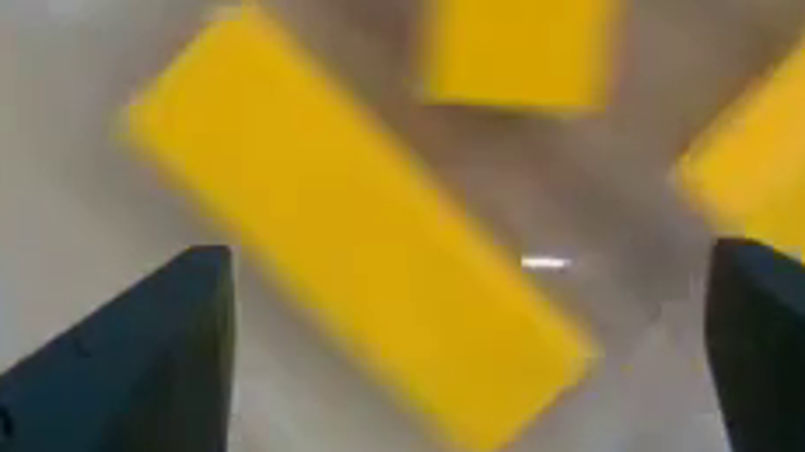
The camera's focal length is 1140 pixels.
width (the yellow bar at pixel [278, 155]) (inches): 1.3
the yellow bar at pixel [278, 155] longest visible dimension (inches): 3.5
depth at the yellow bar at pixel [278, 155] (inches): 7.6
